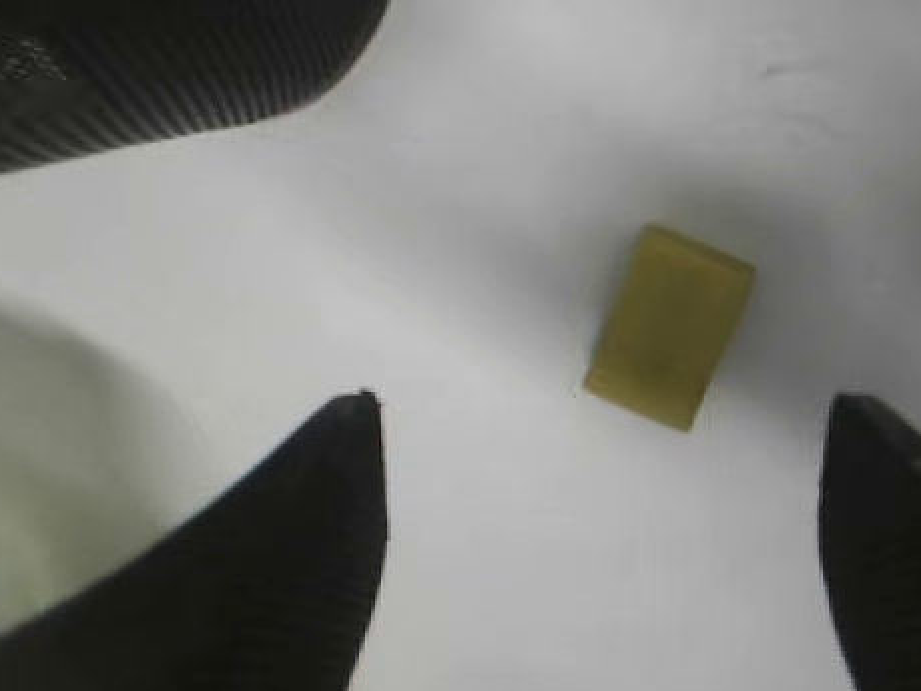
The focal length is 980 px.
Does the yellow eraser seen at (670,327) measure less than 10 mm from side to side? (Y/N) N.
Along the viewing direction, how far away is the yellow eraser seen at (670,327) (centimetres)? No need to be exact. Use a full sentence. From the lens, the yellow eraser seen at (670,327) is about 19 cm away.
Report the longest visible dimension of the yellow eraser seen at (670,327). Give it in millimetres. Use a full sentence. The length of the yellow eraser seen at (670,327) is about 35 mm.
